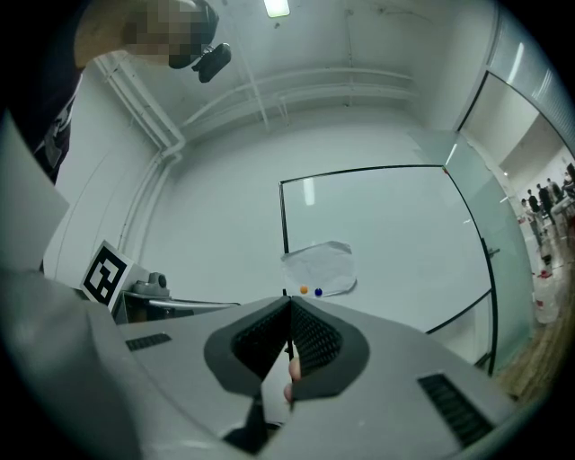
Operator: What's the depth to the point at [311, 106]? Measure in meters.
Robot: 1.717
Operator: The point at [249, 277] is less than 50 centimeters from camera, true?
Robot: no
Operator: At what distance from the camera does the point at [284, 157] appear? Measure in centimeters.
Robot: 133.0
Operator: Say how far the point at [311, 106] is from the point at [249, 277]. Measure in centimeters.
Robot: 257.7
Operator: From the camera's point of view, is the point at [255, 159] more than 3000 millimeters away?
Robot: no
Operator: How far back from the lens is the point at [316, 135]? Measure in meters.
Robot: 1.408
